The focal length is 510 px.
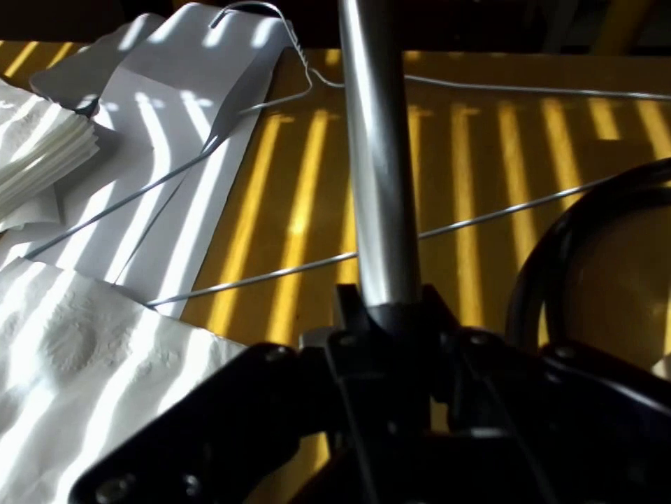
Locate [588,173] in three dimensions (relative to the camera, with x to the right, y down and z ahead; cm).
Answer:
(13.9, -4.3, 29.5)

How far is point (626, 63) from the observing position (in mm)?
358

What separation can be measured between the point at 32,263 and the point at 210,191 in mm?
98

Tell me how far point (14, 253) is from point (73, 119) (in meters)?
0.080

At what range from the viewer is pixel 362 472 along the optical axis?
0.257ft

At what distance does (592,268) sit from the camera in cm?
25.5

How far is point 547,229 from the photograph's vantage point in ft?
0.881

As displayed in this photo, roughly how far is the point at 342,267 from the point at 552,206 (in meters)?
0.117

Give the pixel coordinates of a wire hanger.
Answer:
[264, 277]

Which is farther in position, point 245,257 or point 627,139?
point 627,139

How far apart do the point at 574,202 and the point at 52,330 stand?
261 mm

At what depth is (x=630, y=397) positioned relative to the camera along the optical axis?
10.9 centimetres

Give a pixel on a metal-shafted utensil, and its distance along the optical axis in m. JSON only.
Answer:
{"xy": [379, 154], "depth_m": 0.151}

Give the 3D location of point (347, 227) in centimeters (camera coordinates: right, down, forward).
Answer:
(0.6, -1.3, 27.1)

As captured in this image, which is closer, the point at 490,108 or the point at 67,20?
the point at 490,108

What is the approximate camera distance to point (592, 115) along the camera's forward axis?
32.5 cm

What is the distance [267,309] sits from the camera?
24.0 centimetres

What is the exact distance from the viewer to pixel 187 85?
311 mm
